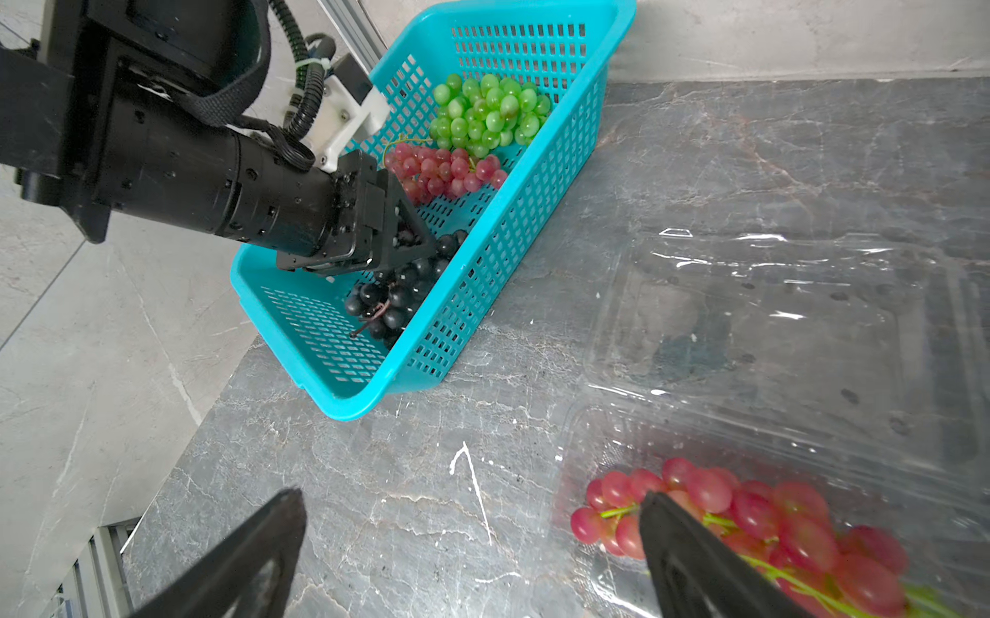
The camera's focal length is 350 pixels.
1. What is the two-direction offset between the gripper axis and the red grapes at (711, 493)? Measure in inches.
4.4 in to the right, 2.4 in down
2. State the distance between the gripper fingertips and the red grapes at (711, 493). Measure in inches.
around 5.4 in
